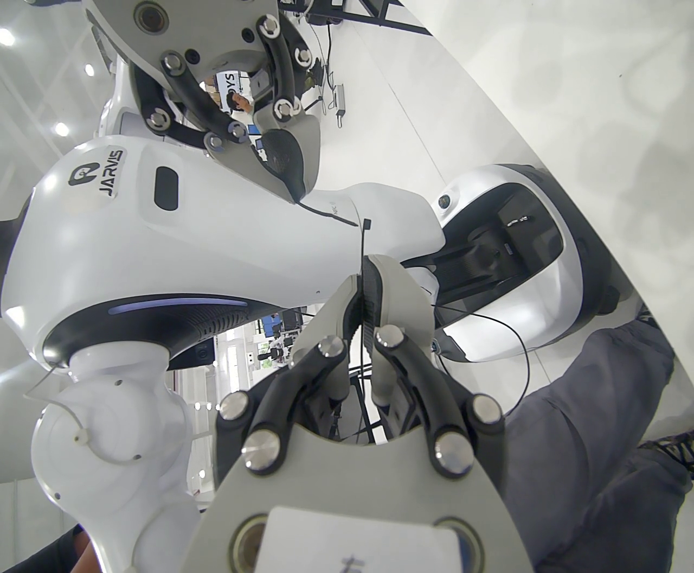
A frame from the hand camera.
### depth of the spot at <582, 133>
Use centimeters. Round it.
24

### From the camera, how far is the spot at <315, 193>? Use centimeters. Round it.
44

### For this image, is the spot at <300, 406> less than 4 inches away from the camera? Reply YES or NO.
YES

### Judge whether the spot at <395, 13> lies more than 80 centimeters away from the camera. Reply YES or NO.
YES

